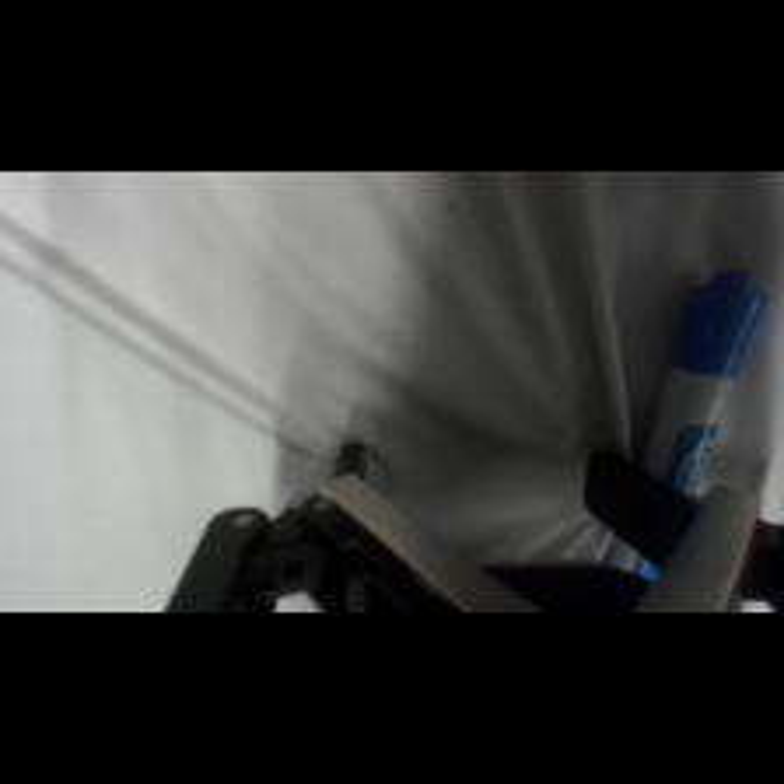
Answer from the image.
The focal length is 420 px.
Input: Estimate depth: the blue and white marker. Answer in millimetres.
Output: Seen from the camera, the blue and white marker lies at a depth of 118 mm.
